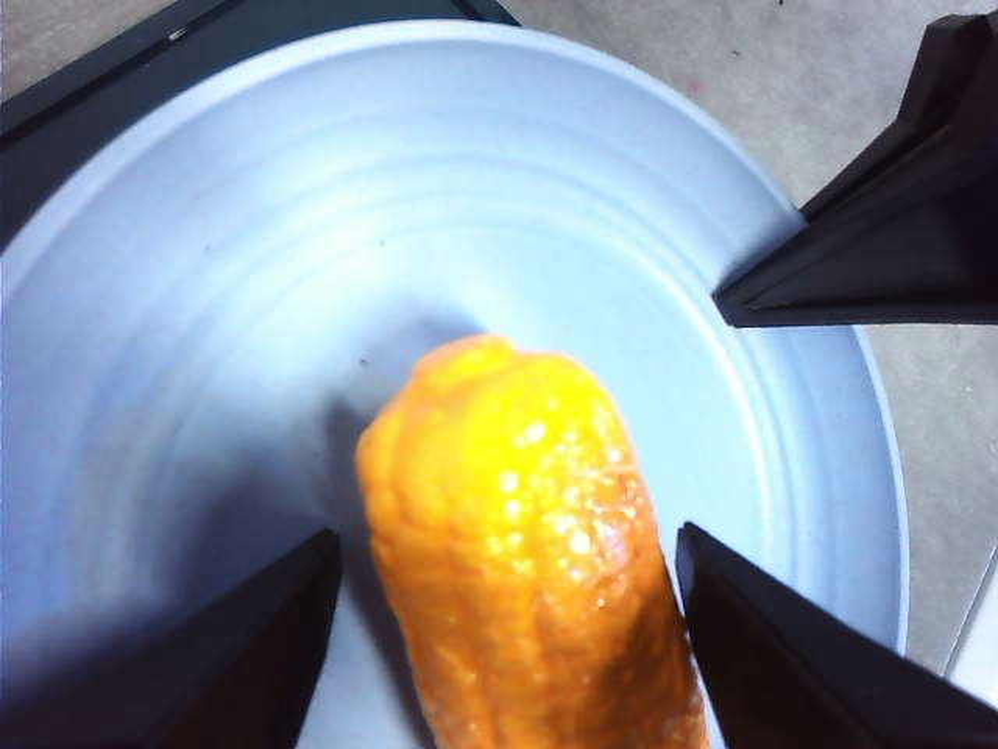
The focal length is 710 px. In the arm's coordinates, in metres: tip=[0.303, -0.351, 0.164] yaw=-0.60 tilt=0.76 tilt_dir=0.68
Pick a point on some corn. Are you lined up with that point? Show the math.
Corn: at (523, 564)
Where the gripper would land, going straight down: (516, 545)
Error right in the picture ≈ -0.005 m
Error up in the picture ≈ -0.006 m
Picture right, in the arm's axes = (cos(yaw), sin(yaw)) = (cos(-0.60), sin(-0.60)) = (0.825, -0.565)
Picture up, in the arm's axes = (-sin(yaw), cos(yaw)) = (0.565, 0.825)
Move = error right × picture right + error up × picture up = -0.005 × (0.825, -0.565) + (-0.006) × (0.565, 0.825) = (-0.008, -0.002) m
Target = tip + move = (0.303, -0.351) + (-0.008, -0.002) = (0.295, -0.353) m
Distance to move = √((-0.008)² + (-0.002)²) = 0.008 m
Lined up (within 0.02 m)? 0.008 < 0.02, so yes
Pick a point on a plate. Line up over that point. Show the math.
Plate: at (236, 266)
Where the gripper would land, going straight down: (516, 545)
Error right in the picture ≈ -0.052 m
Error up in the picture ≈ 0.052 m
Picture right, in the arm's axes = (cos(yaw), sin(yaw)) = (cos(-0.60), sin(-0.60)) = (0.825, -0.565)
Picture up, in the arm's axes = (-sin(yaw), cos(yaw)) = (0.565, 0.825)
Move = error right × picture right + error up × picture up = -0.052 × (0.825, -0.565) + 0.052 × (0.565, 0.825) = (-0.014, 0.072) m
Target = tip + move = (0.303, -0.351) + (-0.014, 0.072) = (0.289, -0.279) m
Distance to move = √((-0.014)² + 0.072²) = 0.073 m
Lined up before moving (within 0.02 m)? 0.073 ≥ 0.02, so no
